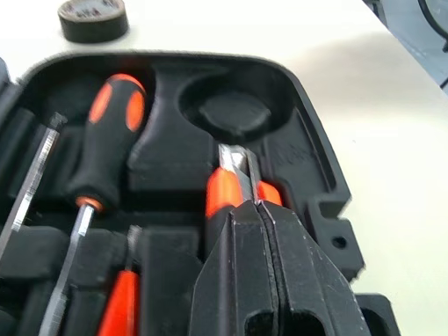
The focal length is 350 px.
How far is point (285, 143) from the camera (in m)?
0.154
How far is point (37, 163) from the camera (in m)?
0.139
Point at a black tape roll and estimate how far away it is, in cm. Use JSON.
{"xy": [94, 18], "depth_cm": 24.8}
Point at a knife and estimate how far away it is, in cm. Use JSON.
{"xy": [227, 183], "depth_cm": 12.4}
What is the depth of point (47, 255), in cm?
11.1
